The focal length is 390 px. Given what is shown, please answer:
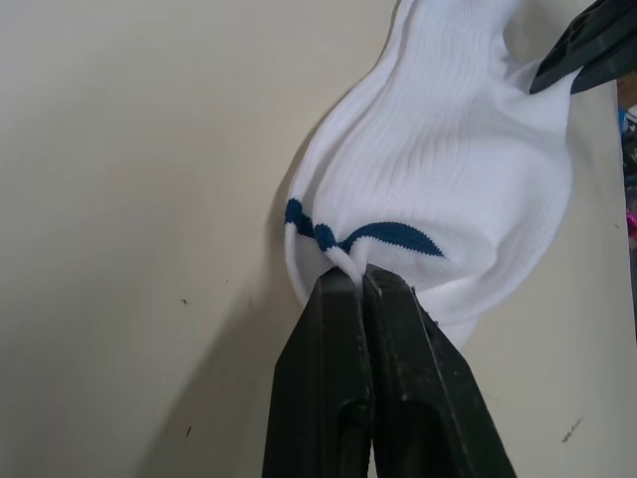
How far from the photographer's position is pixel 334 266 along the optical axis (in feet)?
0.32

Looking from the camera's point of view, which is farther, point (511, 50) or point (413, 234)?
point (511, 50)

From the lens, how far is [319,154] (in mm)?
114

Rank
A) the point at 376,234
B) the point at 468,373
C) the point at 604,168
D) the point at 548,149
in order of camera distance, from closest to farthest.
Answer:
the point at 468,373, the point at 376,234, the point at 548,149, the point at 604,168

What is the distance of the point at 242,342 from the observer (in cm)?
10.4

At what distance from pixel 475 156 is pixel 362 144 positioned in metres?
0.04

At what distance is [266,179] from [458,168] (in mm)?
63

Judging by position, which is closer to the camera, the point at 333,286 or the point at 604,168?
the point at 333,286

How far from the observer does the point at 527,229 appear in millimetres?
136

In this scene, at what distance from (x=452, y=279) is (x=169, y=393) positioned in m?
0.08

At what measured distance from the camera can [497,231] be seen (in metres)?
0.13

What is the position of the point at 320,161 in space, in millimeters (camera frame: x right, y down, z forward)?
(0, -22, 113)

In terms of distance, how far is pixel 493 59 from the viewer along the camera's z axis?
18.8cm

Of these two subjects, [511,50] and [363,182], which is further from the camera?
[511,50]

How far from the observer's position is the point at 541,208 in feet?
0.47

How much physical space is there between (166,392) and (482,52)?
0.626 feet

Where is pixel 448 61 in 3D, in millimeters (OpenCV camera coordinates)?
(56, -76, 170)

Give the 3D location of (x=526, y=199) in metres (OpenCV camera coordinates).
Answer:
(0.074, -0.013, 0.141)

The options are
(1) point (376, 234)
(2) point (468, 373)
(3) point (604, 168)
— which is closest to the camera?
(2) point (468, 373)

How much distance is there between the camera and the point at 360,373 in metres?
0.06

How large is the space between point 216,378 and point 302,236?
4.2 cm

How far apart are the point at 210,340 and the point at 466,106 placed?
13.3cm

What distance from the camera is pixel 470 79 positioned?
0.17m
